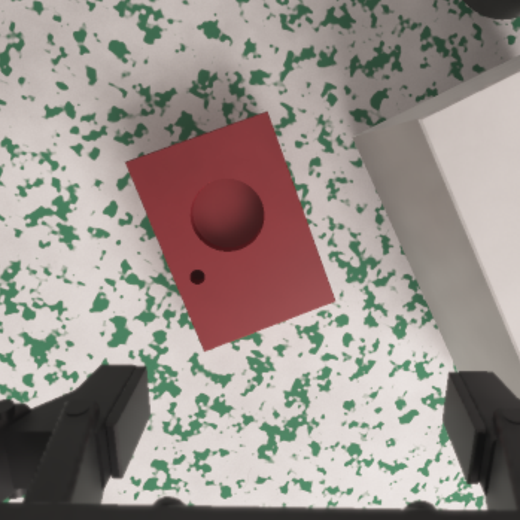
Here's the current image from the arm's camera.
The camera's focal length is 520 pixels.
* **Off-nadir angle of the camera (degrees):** 10
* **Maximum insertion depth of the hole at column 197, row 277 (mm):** 10
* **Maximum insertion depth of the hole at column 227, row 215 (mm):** 12
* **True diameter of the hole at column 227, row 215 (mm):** 31
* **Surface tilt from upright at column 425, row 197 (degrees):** 0
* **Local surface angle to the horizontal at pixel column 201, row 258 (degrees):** 0
